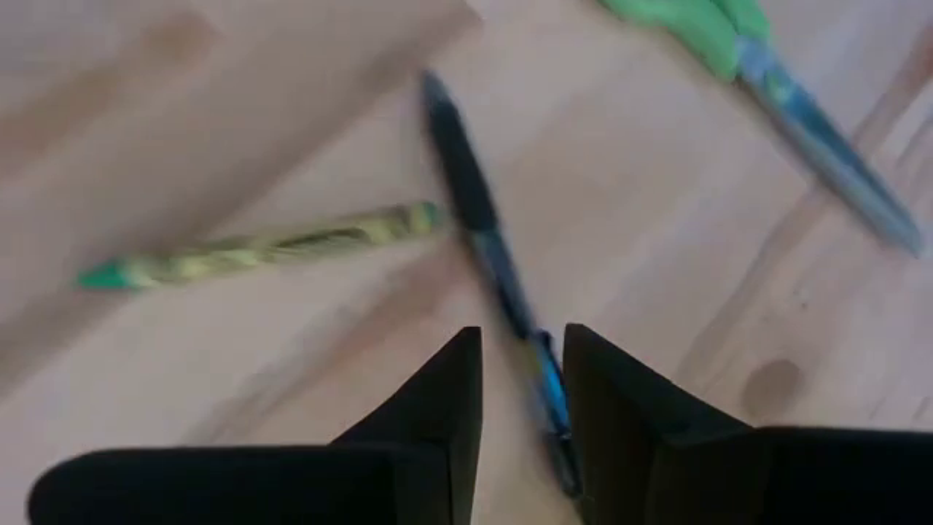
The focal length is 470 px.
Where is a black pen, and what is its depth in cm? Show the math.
Position in the image: (468, 187)
Opposite edges: (425, 73), (578, 471)
Apparent size = √((578 - 425)² + (471 - 73)²) = 426 px
Actual size ≈ 12.8 cm
Depth = focal length × actual size / apparent size = 470 × 12.8 / 426 = 14.1 cm
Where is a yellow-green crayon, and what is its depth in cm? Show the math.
Position in the image: (147, 270)
Opposite edges: (81, 283), (440, 216)
Apparent size = √((440 - 81)² + (283 - 216)²) = 365 px
Actual size ≈ 9.4 cm
Depth = focal length × actual size / apparent size = 470 × 9.4 / 365 = 12.1 cm
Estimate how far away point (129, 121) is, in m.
0.13
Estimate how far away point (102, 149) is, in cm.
12.6
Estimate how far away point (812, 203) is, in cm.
17.1
